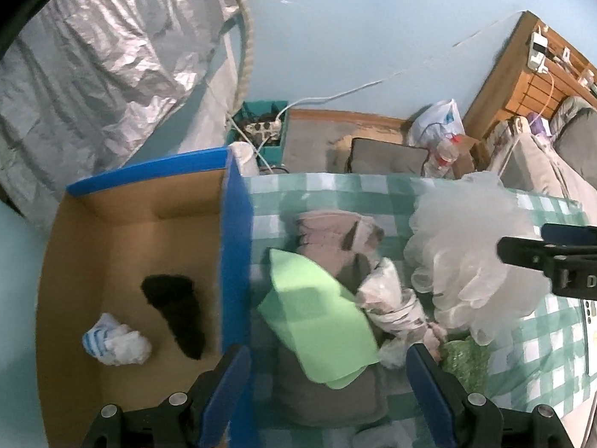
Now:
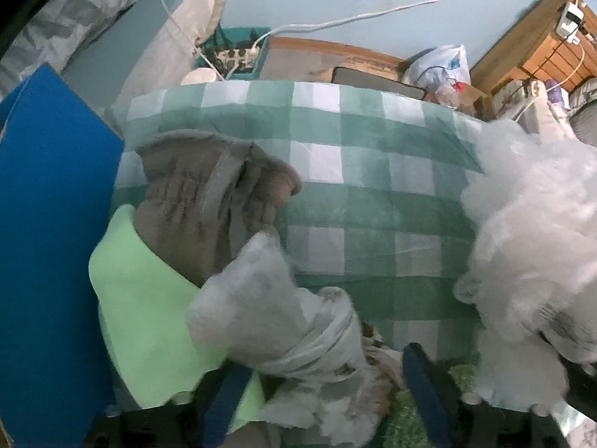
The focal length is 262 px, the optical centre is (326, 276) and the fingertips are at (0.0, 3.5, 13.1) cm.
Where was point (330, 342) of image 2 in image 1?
[415, 304]
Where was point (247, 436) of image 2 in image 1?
[365, 378]
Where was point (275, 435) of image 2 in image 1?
[381, 376]
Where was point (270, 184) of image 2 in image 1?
[373, 237]
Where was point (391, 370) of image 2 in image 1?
[438, 332]
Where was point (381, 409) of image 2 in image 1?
[437, 356]
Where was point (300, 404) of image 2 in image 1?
[397, 348]
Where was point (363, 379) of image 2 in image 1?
[426, 332]
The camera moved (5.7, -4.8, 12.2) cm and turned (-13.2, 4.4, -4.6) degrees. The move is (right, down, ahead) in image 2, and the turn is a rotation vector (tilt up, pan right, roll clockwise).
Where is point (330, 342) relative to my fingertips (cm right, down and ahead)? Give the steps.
Same point in image 1: (415, 304)
Lens distortion: small
Without the rotation = (415, 304) rotated by (13.2, -4.4, 4.6) degrees = (393, 250)
Disparity in y = 250 - 342 = -92 px
Pixels from centre = 250 - 276 = -26 px
Depth = (focal length · move down - pixels from centre · move ahead) / disparity = (262 · (-4.8) - (-26) · 12.2) / (-92) = (-1257.6 - (-317.2)) / (-92) = -940.4 / (-92) = 10.2 cm
Right of the camera = (x - centre x) · depth / focal length = (330 - 326) · 10.2 / 262 = 0.2 cm
Down from the camera = (y - centre y) · depth / focal length = (342 - 276) · 10.2 / 262 = 2.6 cm
From the fingertips = (right, down, depth) - fingertips = (0.2, 2.6, 10.2) - (0.0, 3.5, 13.1) = (0.2, -0.9, -2.9) cm
Between the fingers? maybe
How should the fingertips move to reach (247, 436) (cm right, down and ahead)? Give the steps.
Same point in image 1: (365, 378)
Lens distortion: too large to triangulate
Estimated depth ≈ 12.2 cm
Right of the camera ≈ -4.4 cm
Down from the camera ≈ 9.0 cm
From the fingertips = (right, down, depth) - fingertips = (-4.4, 9.0, 12.2) - (0.0, 3.5, 13.1) = (-4.4, 5.5, -0.9) cm
Between the fingers? no
